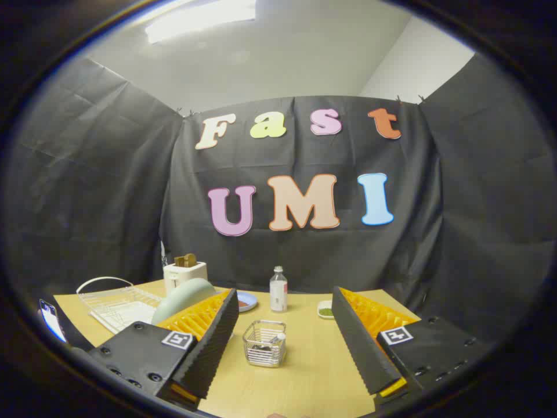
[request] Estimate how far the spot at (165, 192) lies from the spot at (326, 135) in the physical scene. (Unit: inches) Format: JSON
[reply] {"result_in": 43.4}
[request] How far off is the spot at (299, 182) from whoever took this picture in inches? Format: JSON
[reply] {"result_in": 38.8}
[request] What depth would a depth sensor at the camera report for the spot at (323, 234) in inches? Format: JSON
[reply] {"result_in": 35.4}
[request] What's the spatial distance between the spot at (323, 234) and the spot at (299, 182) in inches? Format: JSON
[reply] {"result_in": 13.1}
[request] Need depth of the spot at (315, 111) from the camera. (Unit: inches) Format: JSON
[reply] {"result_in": 41.7}
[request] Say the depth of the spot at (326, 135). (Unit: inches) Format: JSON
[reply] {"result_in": 39.9}
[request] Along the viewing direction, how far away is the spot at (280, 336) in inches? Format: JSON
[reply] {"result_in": 8.9}
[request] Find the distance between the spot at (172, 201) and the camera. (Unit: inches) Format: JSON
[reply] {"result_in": 43.2}
